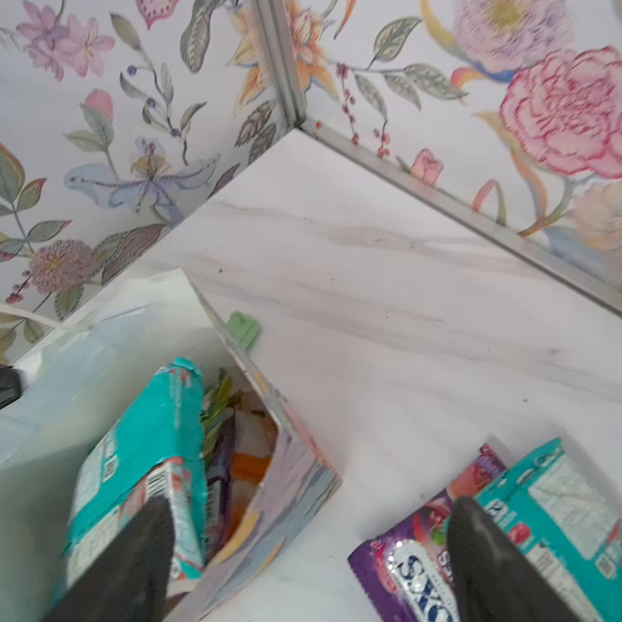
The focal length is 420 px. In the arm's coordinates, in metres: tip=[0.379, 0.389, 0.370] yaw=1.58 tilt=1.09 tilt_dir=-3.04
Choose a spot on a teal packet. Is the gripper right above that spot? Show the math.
Teal packet: pixel (557, 517)
Going straight down, the gripper lands at: (371, 576)
Error right in the image ≈ 0.154 m
Error up in the image ≈ 0.034 m
Image right, in the arm's axes = (cos(yaw), sin(yaw)) = (cos(1.58), sin(1.58)) = (-0.009, 1.000)
Image up, in the arm's axes = (-sin(yaw), cos(yaw)) = (-1.000, -0.009)
Move = error right · image right + error up · image up = 0.154 · (-0.009, 1.000) + 0.034 · (-1.000, -0.009) = (-0.035, 0.154) m
New position = tip + move = (0.379, 0.389) + (-0.035, 0.154) = (0.344, 0.543) m
Length of the move = √((-0.035)² + 0.154²) = 0.158 m
Lined up (within 0.02 m)? 0.158 ≥ 0.02, so no
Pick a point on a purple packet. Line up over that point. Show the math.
Purple packet: pixel (401, 562)
Going straight down, the gripper lands at: (371, 576)
Error right in the image ≈ 0.027 m
Error up in the image ≈ 0.009 m
Image right, in the arm's axes = (cos(yaw), sin(yaw)) = (cos(1.58), sin(1.58)) = (-0.009, 1.000)
Image up, in the arm's axes = (-sin(yaw), cos(yaw)) = (-1.000, -0.009)
Move = error right · image right + error up · image up = 0.027 · (-0.009, 1.000) + 0.009 · (-1.000, -0.009) = (-0.009, 0.027) m
New position = tip + move = (0.379, 0.389) + (-0.009, 0.027) = (0.370, 0.416) m
Length of the move = √((-0.009)² + 0.027²) = 0.028 m
Lined up before moving (within 0.02 m)? 0.028 ≥ 0.02, so no
